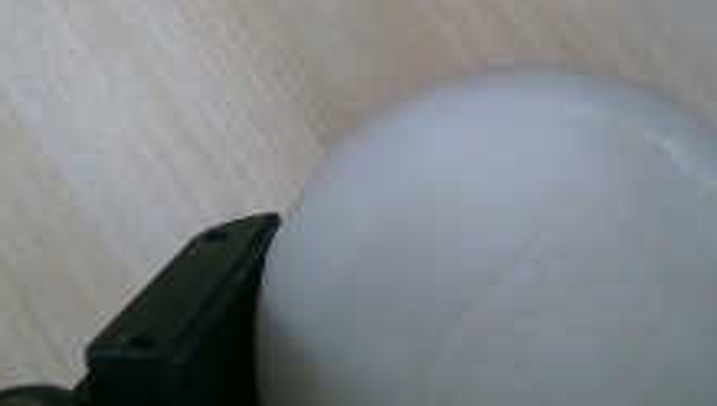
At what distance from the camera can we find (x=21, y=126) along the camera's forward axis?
0.511 feet

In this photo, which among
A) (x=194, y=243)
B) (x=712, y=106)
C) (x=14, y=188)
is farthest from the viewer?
(x=14, y=188)

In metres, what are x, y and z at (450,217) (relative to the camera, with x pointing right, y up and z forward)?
(0.009, -0.001, 0.071)

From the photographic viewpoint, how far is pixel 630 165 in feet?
0.226

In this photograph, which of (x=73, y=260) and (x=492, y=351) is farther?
(x=73, y=260)

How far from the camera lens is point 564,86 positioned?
0.073m

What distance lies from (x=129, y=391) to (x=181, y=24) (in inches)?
3.90

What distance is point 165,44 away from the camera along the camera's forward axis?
5.94 inches

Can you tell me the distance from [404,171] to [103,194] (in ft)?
0.324

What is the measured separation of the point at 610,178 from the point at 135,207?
11.0cm

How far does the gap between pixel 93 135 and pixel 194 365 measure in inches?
3.75

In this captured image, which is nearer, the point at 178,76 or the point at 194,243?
the point at 194,243

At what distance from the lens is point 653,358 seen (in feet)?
0.221

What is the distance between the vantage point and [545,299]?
0.226 ft

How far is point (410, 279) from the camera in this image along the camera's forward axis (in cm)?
7.2

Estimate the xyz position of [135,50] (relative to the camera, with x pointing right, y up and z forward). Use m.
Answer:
(-0.045, 0.031, 0.152)

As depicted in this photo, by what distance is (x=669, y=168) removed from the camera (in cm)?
6.9

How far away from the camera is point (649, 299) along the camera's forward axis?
0.068 m

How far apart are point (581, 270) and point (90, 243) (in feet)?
0.380

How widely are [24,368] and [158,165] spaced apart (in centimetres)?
5.2

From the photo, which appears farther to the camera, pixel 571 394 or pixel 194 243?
pixel 194 243

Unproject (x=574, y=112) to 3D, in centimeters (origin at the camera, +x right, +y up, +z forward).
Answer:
(2.2, 0.9, 7.1)

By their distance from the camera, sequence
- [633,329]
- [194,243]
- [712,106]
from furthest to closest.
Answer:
1. [712,106]
2. [194,243]
3. [633,329]
